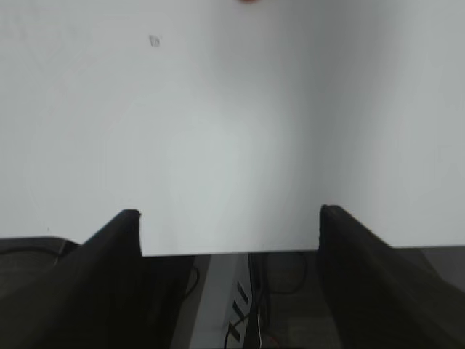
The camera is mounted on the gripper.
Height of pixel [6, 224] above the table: 0.0cm
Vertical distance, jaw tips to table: 16.0cm
